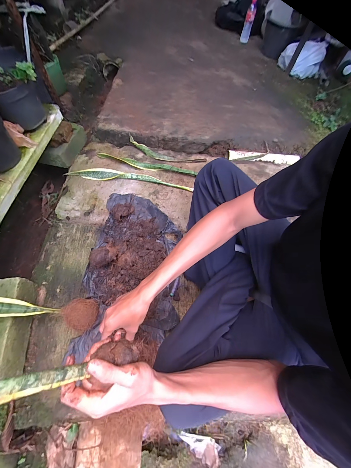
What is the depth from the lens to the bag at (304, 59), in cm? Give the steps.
Edges: (277, 59), (323, 59)
Physical span across the view ≈ 28.0 cm
Apparent span = 323 - 277 = 46 px
Focal length ≈ 180 px
Distance from the camera = focal length · physical span / apparent span = 180 · 28.0 / 46 = 109.6 cm
